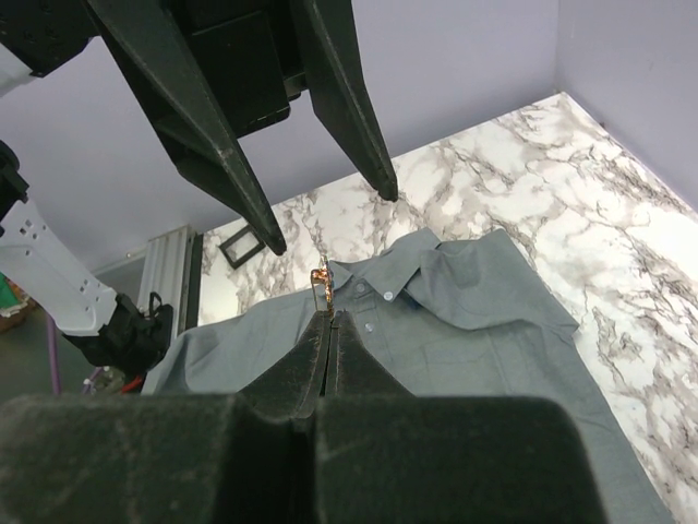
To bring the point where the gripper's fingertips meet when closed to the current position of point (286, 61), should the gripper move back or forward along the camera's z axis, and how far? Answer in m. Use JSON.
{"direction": "forward", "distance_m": 0.040}

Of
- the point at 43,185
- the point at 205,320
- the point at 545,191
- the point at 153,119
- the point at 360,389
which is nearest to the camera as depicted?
the point at 360,389

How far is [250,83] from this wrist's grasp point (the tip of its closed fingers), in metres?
0.111

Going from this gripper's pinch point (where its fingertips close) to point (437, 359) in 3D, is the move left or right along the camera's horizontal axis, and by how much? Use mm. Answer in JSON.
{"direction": "right", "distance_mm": 110}

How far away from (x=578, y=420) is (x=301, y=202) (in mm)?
551

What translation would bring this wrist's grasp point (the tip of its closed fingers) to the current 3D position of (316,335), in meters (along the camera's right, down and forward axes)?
(-0.004, 0.000, -0.031)

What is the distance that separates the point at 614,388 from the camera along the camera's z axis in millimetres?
441

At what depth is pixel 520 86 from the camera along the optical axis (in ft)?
2.483

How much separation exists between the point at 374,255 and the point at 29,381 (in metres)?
0.630

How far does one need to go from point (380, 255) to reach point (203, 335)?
27.9cm

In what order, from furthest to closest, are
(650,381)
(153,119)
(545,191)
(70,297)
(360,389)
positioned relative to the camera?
(545,191)
(70,297)
(650,381)
(153,119)
(360,389)

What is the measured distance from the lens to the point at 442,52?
0.687 m

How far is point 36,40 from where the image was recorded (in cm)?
23.6

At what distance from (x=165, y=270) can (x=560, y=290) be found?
665mm

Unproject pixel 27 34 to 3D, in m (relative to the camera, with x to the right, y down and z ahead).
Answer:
(-0.178, -0.126, 0.232)

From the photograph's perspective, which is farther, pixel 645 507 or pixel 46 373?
pixel 46 373

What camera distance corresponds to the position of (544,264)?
0.552 m

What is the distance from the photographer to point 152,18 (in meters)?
0.135

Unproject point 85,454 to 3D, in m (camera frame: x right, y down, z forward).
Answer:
(-0.020, 0.014, 0.031)

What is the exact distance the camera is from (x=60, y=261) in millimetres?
488

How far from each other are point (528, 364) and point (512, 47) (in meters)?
0.525

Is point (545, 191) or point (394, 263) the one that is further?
point (545, 191)

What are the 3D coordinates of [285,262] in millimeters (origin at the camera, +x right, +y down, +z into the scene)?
(-110, -3, 708)

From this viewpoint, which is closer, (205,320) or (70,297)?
(70,297)

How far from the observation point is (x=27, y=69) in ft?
0.838

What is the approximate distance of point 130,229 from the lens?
841 mm

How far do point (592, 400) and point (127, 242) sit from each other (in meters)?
0.845
